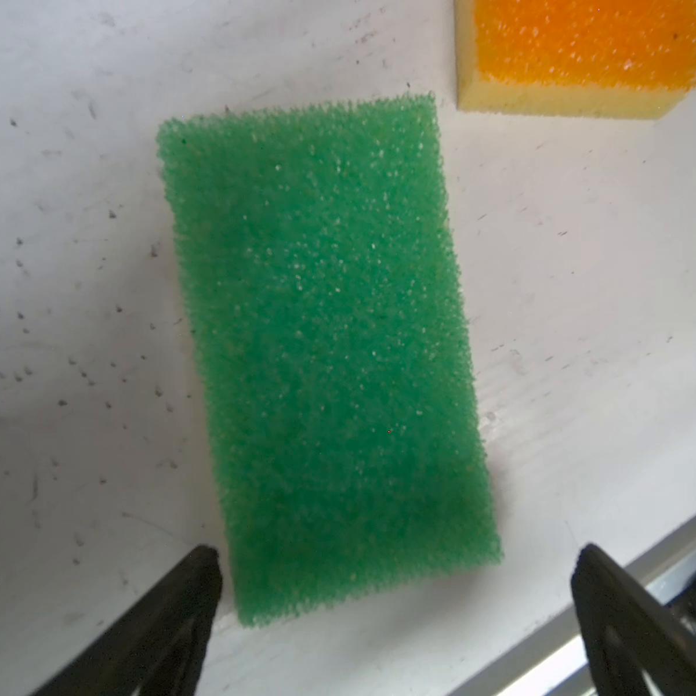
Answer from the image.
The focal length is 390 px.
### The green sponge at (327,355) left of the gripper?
yep

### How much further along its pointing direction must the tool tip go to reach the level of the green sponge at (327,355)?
approximately 2.0 cm

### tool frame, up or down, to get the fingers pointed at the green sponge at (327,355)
up

